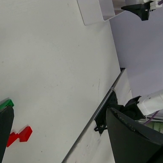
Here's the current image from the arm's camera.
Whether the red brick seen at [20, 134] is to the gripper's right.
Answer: no
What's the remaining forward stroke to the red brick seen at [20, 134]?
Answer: Estimated 0.071 m.
